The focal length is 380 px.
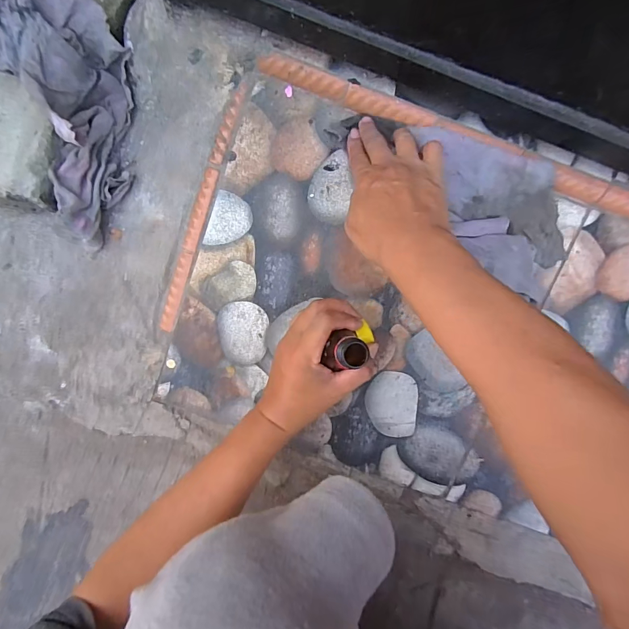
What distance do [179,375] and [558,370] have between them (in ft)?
1.264

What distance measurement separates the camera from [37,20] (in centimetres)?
37.9

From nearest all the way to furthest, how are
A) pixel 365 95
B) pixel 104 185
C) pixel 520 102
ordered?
pixel 520 102 < pixel 365 95 < pixel 104 185

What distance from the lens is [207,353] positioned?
1.505 ft

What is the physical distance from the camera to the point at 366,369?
37.9 centimetres

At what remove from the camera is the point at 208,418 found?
0.478 metres

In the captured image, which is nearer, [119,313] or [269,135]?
[269,135]

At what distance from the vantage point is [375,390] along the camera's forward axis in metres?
0.481

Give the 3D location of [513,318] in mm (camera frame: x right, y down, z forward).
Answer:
(125, 3, 258)

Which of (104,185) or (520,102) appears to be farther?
(104,185)

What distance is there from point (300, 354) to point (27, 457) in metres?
0.392

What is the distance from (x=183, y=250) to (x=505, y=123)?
0.362m

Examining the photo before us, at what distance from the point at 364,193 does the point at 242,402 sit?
286 millimetres

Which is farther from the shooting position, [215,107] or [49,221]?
[49,221]

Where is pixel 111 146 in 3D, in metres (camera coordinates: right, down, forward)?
(-0.250, -0.206, 0.448)

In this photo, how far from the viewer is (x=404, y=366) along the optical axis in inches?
18.79

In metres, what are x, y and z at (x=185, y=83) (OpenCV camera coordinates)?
(-0.146, -0.258, 0.415)

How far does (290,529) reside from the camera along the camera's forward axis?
0.221 metres

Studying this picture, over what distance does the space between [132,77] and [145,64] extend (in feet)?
0.084

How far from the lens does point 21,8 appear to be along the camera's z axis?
373 mm

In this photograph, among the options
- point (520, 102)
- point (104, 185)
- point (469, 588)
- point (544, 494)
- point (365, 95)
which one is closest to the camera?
point (544, 494)

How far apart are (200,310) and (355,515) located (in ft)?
0.979

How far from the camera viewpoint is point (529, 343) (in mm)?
246
